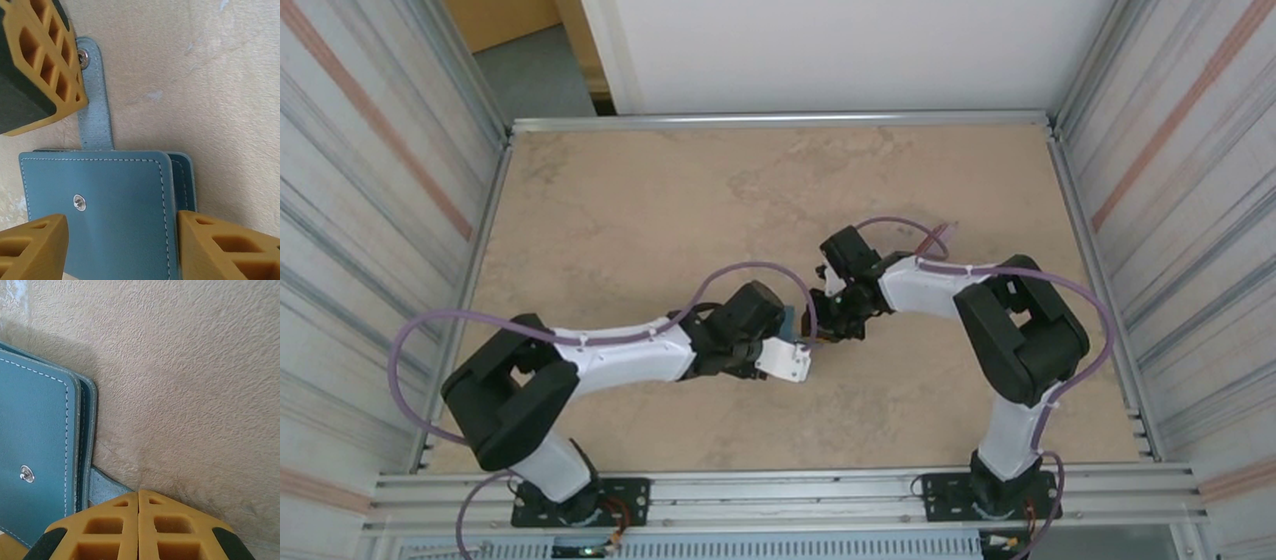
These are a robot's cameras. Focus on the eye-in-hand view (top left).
How far across, left or right, is the stud near column 78, row 202 from the jaws?
=> About 0.8 inches left.
how far away is the stud near column 78, row 202 from the camera in this shot
=> The stud near column 78, row 202 sits about 4.6 inches away.
